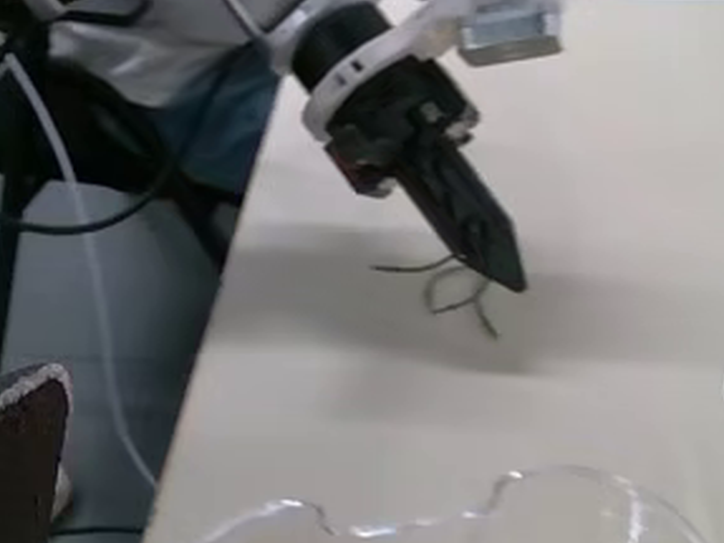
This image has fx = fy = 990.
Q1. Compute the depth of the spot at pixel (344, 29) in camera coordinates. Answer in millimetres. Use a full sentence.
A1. The distance between the lens and the spot at pixel (344, 29) is 433 millimetres.

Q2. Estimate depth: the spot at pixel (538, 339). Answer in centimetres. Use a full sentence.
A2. The z-distance from the camera to the spot at pixel (538, 339) is 44.3 centimetres.

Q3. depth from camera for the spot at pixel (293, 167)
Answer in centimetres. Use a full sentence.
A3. From the lens, the spot at pixel (293, 167) is about 55.7 centimetres away.

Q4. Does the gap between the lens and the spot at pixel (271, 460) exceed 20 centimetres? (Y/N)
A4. Y.

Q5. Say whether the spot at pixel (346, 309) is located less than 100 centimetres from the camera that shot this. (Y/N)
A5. Y.

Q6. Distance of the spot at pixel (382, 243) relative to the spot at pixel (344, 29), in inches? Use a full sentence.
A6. The distance separating the spot at pixel (344, 29) and the spot at pixel (382, 243) is roughly 4.5 inches.

